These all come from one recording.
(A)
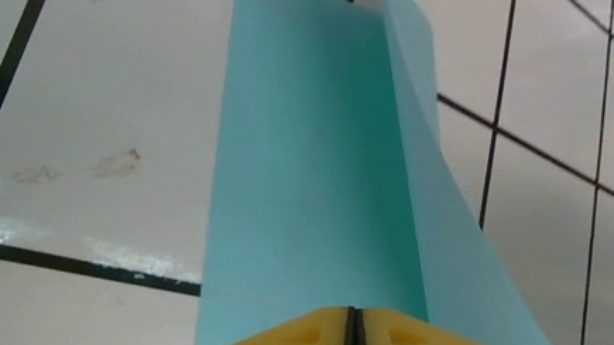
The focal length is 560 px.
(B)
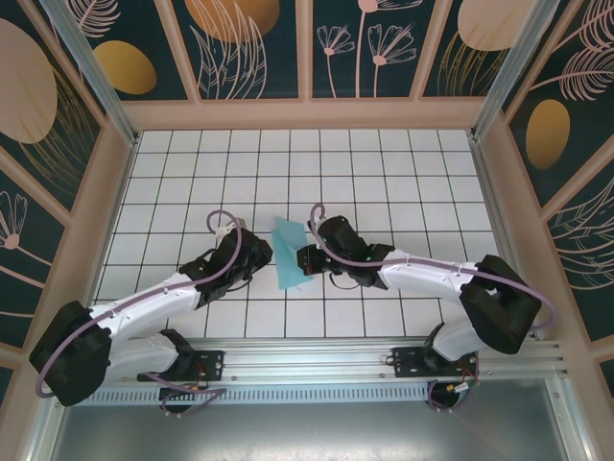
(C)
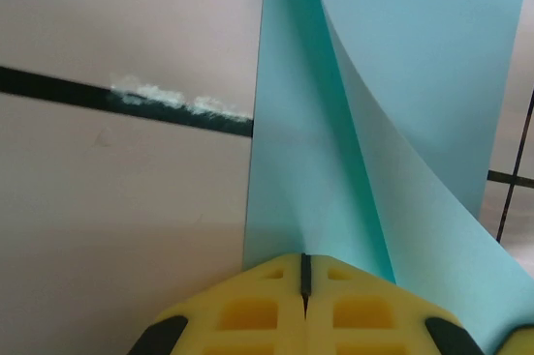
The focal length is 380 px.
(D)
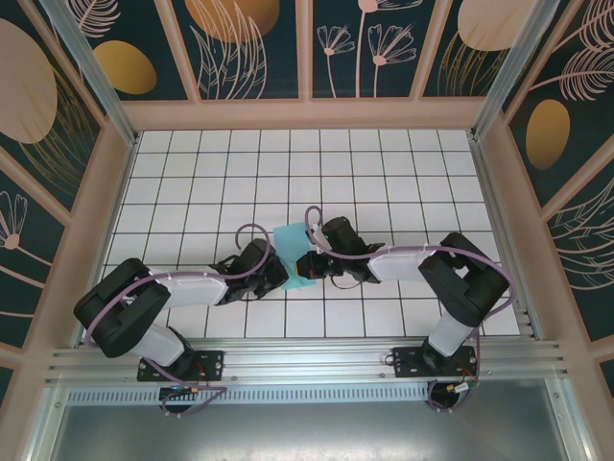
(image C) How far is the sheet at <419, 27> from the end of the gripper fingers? Approximately 0.072 meters
